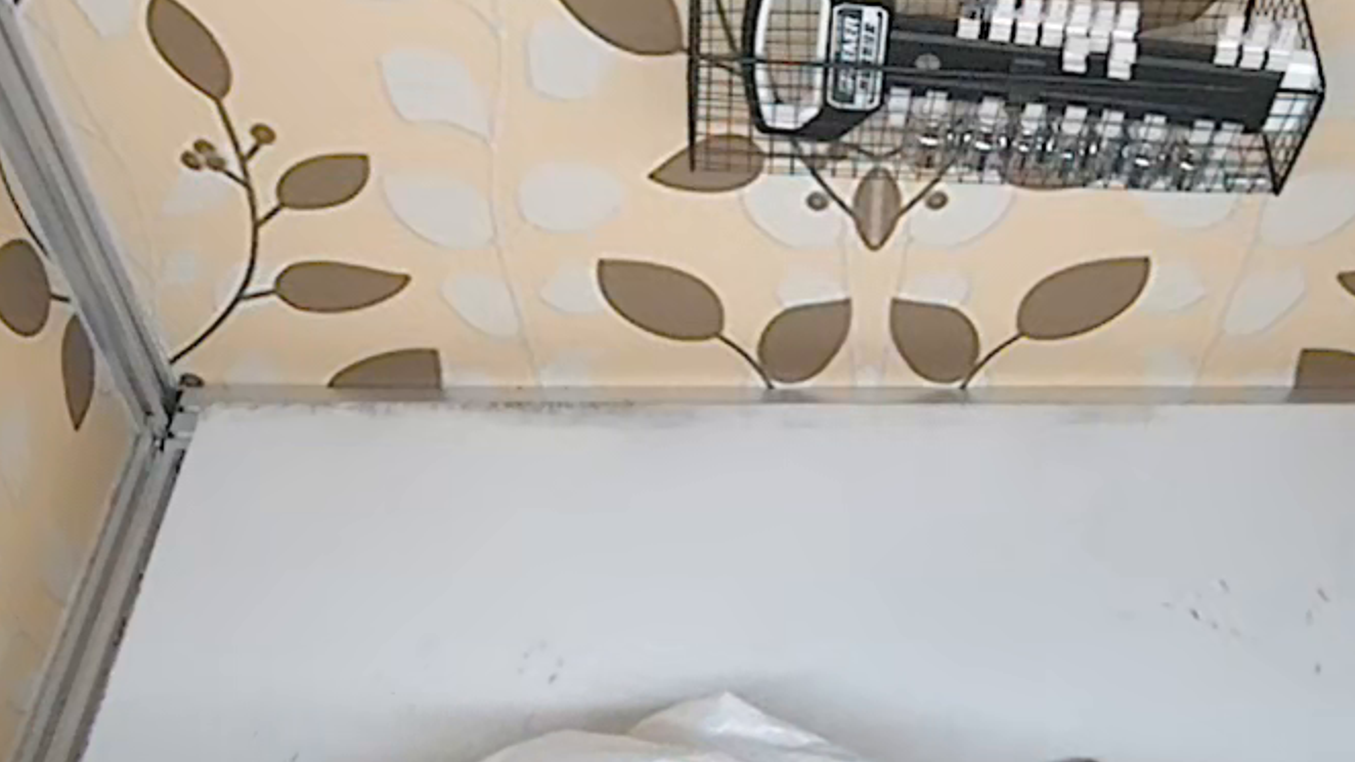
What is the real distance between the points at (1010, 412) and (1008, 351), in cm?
5.2
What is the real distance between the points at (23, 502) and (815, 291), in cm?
60.6
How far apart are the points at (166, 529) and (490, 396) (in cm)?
27.4
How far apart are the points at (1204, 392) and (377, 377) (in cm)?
69.2
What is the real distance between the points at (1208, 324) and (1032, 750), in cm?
41.2
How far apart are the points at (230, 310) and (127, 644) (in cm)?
28.9
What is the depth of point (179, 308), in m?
1.214
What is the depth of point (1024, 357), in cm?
123.9
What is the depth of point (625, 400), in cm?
124.5
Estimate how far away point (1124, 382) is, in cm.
125.1
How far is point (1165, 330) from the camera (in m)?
1.219
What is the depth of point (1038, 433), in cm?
122.2
